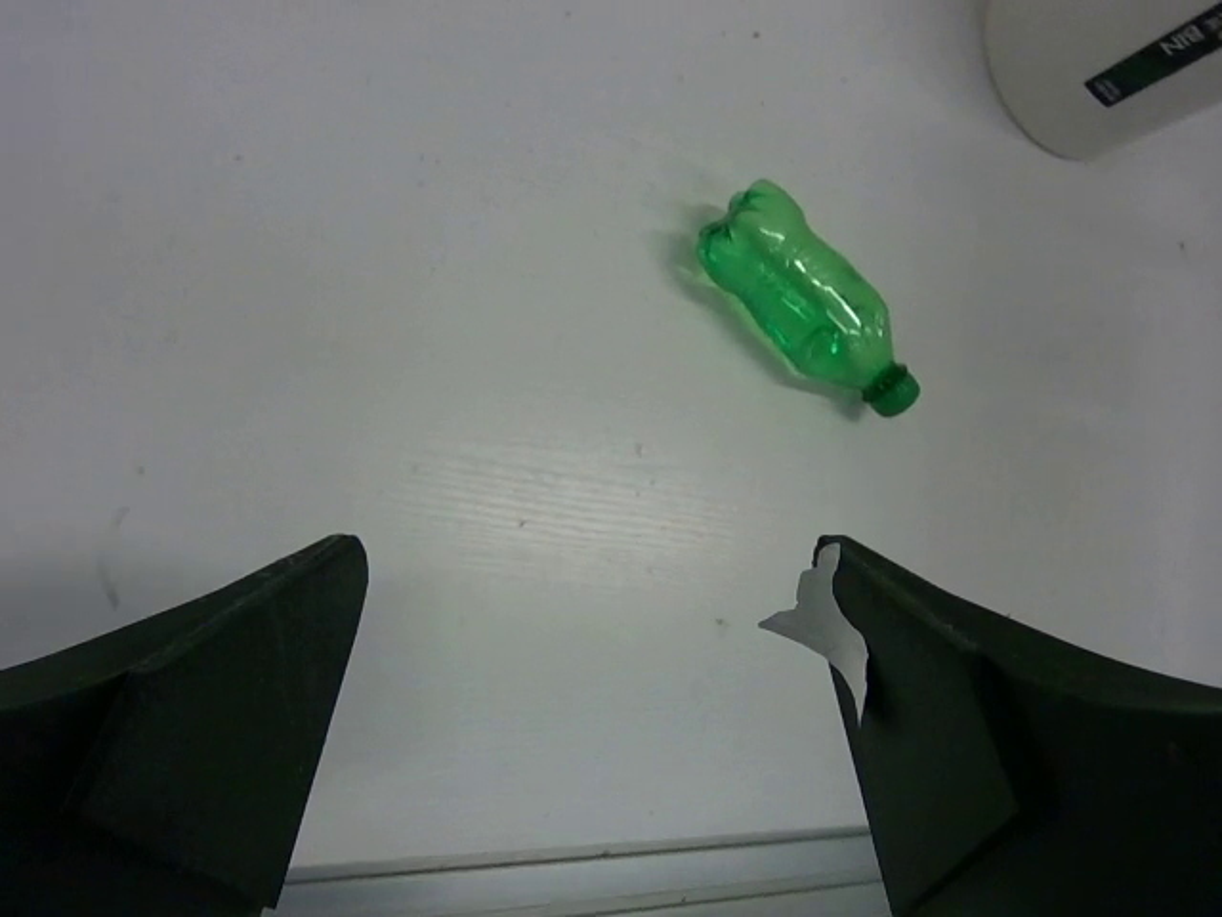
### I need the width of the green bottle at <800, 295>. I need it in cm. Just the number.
6.3

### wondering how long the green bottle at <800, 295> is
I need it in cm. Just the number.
15.7

